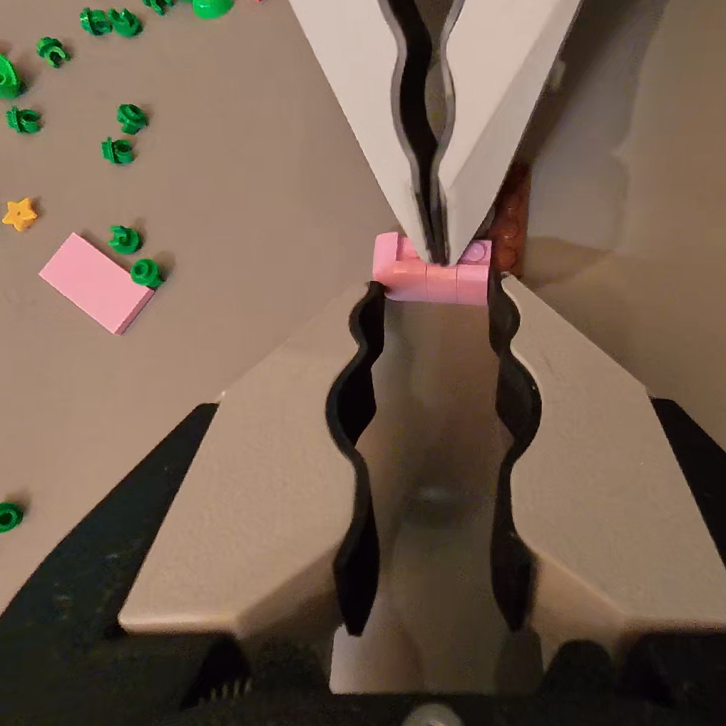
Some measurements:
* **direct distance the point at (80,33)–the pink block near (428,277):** 0.148 m
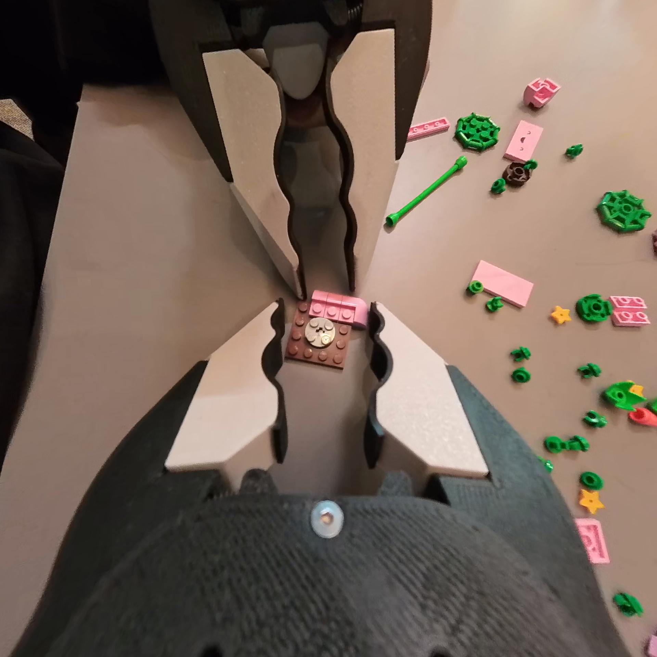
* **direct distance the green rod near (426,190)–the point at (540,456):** 0.161 m
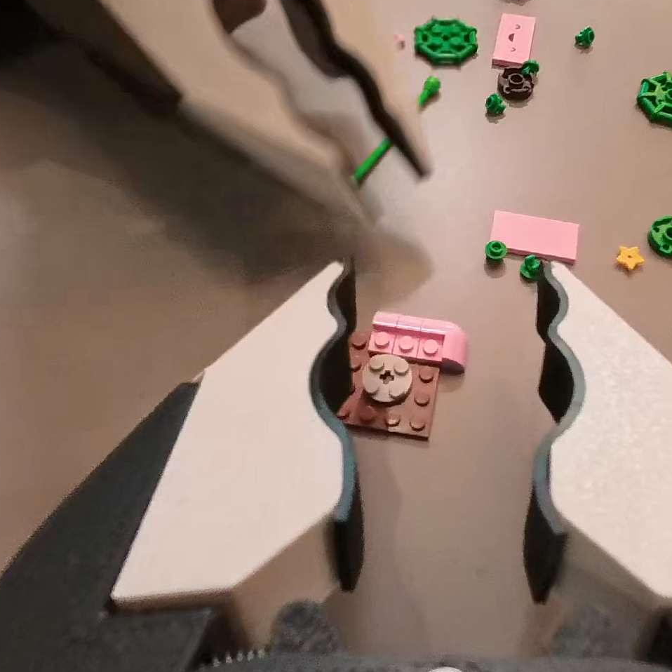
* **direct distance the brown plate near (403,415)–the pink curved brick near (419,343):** 0.024 m
